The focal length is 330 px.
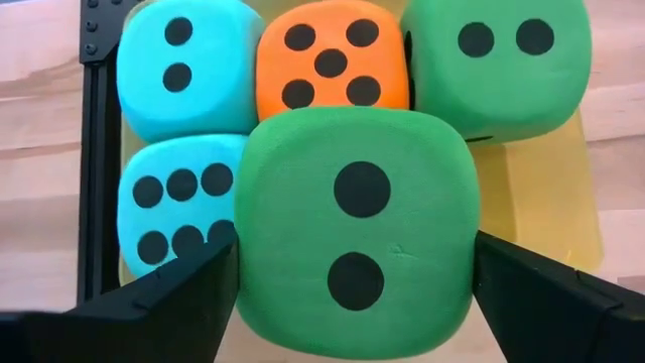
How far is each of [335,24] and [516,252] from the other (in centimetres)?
13.3

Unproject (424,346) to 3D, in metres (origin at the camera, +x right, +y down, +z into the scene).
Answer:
(0.030, 0.049, 0.097)

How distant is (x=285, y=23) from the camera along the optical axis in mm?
168

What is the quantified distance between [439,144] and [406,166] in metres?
0.01

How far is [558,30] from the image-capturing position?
0.15 metres

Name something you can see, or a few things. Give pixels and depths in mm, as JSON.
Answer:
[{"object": "orange die", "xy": [331, 69], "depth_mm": 160}]

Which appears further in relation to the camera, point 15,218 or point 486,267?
point 15,218

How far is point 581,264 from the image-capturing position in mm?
215

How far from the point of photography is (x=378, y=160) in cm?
9.5

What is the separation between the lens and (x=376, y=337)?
9.7 centimetres

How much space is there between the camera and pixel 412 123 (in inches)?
3.76

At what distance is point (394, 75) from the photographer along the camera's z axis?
156 millimetres

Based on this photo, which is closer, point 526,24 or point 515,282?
point 515,282

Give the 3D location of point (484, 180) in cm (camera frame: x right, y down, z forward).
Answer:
(11.1, -0.2, 22.8)

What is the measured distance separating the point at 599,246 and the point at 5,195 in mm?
449

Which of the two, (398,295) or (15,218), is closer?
(398,295)

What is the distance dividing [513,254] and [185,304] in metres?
0.08

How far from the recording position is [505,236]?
0.727ft
